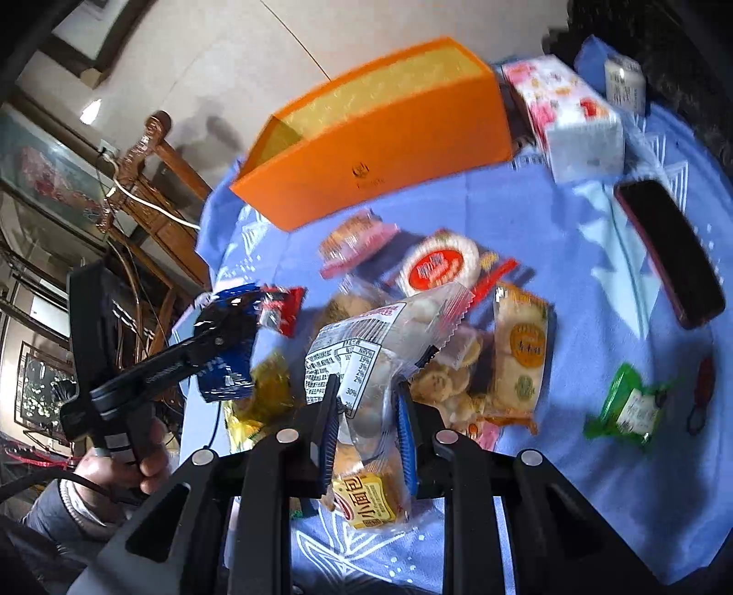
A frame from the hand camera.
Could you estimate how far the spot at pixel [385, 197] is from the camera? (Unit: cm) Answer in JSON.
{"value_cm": 33.8}
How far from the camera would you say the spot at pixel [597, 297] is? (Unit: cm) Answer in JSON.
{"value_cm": 17.2}
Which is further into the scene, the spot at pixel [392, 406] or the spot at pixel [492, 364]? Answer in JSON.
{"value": "spot at pixel [492, 364]"}
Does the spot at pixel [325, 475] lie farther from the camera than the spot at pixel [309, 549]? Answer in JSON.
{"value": false}
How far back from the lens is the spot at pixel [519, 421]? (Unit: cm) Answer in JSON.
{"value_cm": 16.3}
